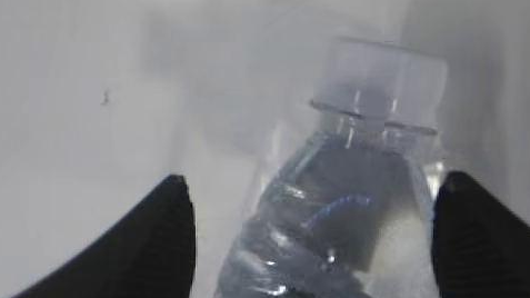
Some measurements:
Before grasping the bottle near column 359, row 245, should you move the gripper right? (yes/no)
yes
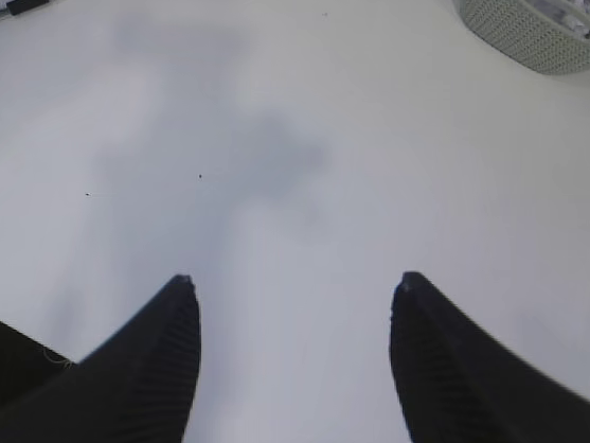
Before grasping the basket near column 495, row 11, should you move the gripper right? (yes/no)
yes
